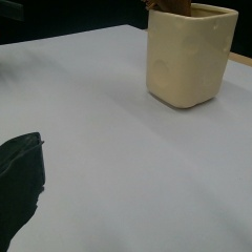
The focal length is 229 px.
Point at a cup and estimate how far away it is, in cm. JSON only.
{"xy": [188, 51], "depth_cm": 24.3}
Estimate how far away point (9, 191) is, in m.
0.067
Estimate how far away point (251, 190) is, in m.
0.190
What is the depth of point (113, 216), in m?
0.172
